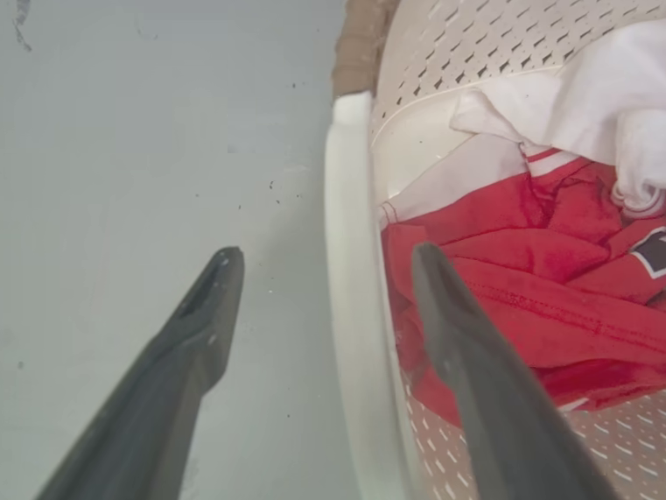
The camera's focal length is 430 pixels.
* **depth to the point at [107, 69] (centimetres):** 26.8
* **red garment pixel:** [550, 315]
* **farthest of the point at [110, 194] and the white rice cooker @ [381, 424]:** white rice cooker not visible
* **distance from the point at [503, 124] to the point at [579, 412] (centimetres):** 17.0
